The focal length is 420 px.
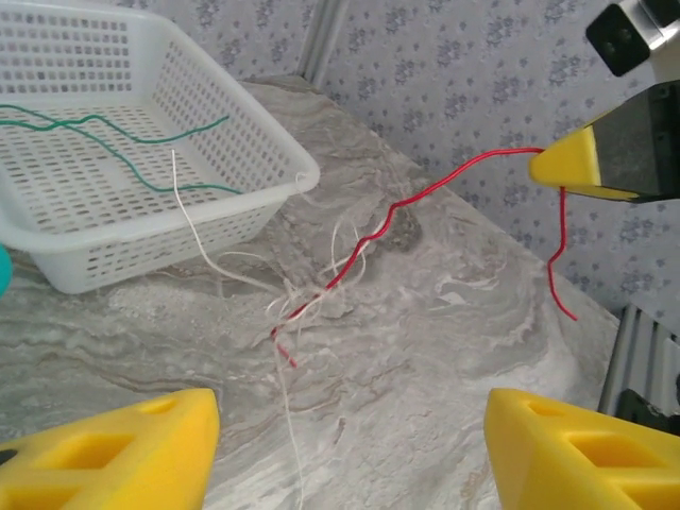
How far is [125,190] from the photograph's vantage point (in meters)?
0.43

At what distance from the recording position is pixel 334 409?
35.4 centimetres

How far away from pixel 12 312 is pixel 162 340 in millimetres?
108

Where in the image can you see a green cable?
(98,118)

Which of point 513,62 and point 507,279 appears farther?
point 513,62

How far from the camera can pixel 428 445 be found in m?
0.36

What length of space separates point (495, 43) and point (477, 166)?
0.645 feet

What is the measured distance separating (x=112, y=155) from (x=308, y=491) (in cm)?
39.5

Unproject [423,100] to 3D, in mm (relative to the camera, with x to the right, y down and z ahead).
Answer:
(141, -281, 752)

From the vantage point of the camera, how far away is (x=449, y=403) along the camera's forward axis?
0.40 m

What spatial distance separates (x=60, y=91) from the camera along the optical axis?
0.48m

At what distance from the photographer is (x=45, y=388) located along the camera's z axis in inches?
11.21

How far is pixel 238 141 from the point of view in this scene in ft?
1.51

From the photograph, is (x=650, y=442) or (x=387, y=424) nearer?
(x=650, y=442)

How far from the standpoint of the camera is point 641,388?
52.6 cm

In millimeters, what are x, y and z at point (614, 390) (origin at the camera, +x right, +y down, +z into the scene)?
(329, 165, 503)

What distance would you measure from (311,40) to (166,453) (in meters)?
0.86

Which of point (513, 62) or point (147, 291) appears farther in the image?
point (513, 62)

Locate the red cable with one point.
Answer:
(425, 191)
